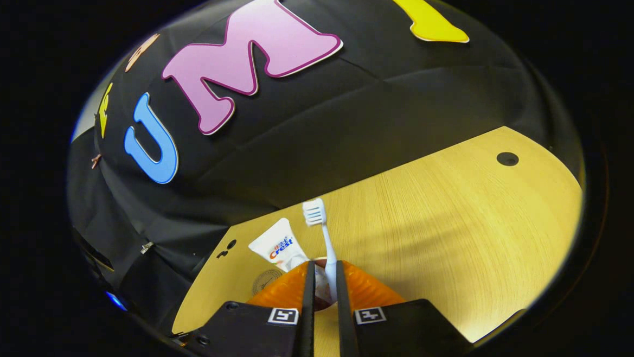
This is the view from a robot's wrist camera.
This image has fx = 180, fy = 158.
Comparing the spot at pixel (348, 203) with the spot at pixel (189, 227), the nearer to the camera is the spot at pixel (348, 203).
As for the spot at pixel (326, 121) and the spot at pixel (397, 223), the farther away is the spot at pixel (326, 121).
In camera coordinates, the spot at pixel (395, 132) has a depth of 12.9 inches.
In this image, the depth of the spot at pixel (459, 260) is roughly 5.4 inches.
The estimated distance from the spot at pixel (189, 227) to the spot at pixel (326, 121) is 33.4 inches.
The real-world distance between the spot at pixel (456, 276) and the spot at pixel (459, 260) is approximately 1.0 inches.
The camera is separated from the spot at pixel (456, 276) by 4.7 inches.
